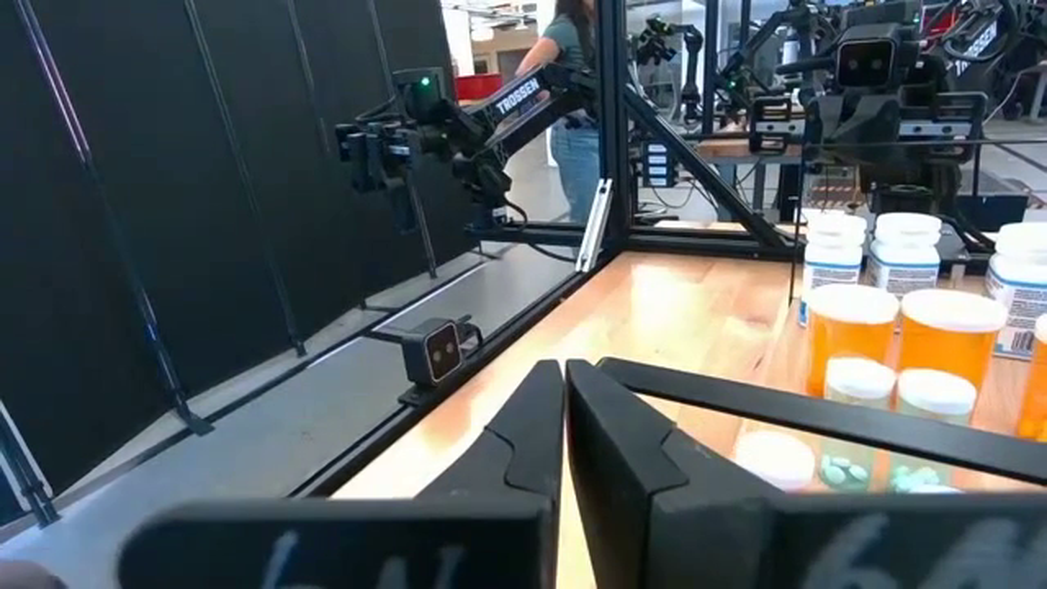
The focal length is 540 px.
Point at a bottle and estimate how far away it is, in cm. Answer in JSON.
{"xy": [1016, 277], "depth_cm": 34.4}
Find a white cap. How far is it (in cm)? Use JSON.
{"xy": [961, 311], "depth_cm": 28.7}
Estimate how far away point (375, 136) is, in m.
0.97
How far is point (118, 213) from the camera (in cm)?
189.9
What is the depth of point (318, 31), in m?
2.51
